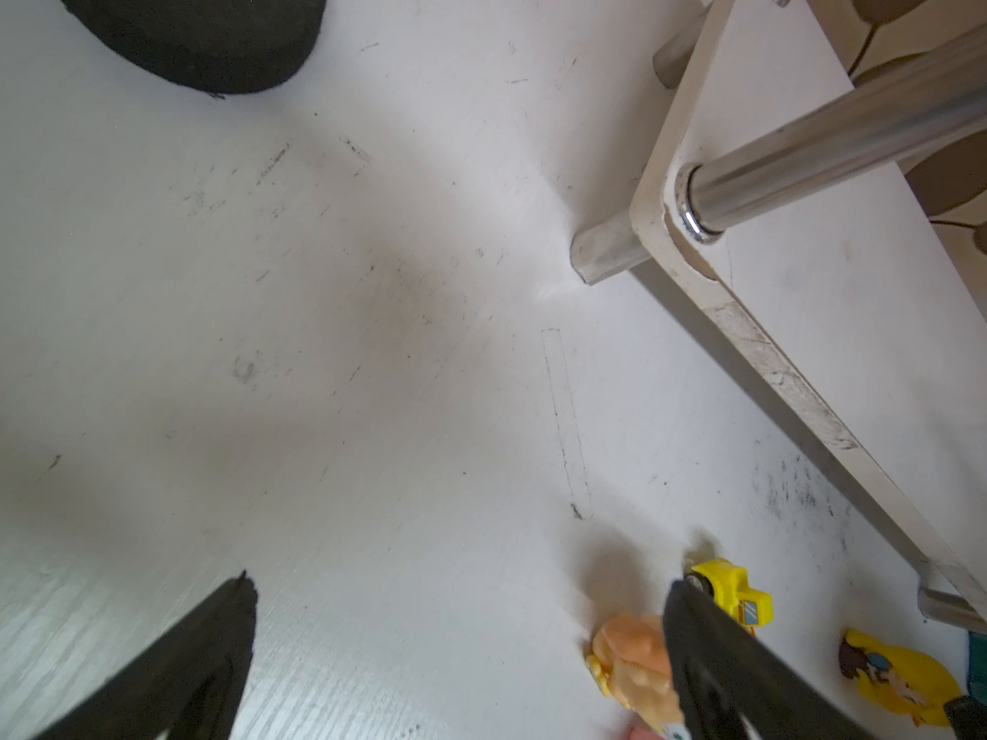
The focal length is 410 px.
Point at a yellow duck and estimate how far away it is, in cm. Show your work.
Position in the image: (903, 679)
Edges: (882, 706), (912, 650)
Size in pixels = √((912 − 882)² + (706 − 650)²) = 64 px
Physical size ≈ 4.3 cm
Depth = focal length × physical size / size in pixels = 410 × 4.3 / 64 = 27.5 cm
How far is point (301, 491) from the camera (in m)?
0.147
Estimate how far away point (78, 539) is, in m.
0.119
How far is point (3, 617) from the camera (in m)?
0.110
